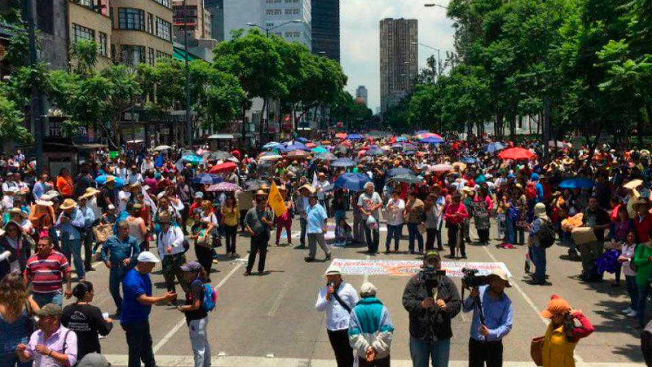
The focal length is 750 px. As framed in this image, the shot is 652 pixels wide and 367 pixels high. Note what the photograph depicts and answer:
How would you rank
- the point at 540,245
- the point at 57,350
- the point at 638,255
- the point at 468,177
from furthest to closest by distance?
the point at 468,177
the point at 540,245
the point at 638,255
the point at 57,350

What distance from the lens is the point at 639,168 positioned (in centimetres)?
2430

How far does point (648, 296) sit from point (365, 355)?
8614mm

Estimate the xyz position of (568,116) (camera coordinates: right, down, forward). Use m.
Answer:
(8.76, -2.41, 26.92)

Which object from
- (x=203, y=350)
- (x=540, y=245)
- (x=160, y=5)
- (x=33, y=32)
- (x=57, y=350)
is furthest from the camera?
(x=160, y=5)

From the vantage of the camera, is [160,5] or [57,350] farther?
[160,5]

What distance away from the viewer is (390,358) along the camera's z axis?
10.1m

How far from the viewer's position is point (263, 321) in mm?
12070

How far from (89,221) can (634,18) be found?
11.6 metres

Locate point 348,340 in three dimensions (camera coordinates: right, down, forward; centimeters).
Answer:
(26, 182, 868)

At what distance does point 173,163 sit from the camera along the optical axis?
35000 millimetres

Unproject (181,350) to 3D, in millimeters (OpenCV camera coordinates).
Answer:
(-2038, 2354, 10531)

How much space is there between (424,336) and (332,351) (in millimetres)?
3004

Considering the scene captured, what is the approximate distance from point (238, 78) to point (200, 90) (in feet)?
35.1

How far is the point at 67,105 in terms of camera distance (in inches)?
1321

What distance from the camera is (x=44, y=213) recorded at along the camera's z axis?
47.8 ft

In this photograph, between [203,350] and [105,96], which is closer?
[203,350]

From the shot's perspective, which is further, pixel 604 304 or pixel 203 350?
pixel 604 304

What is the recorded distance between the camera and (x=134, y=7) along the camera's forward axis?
57094 millimetres

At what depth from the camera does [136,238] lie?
1398cm

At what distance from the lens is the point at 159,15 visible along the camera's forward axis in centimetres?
6181

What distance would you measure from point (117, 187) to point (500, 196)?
12.2m

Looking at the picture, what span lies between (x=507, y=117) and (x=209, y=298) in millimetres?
45448
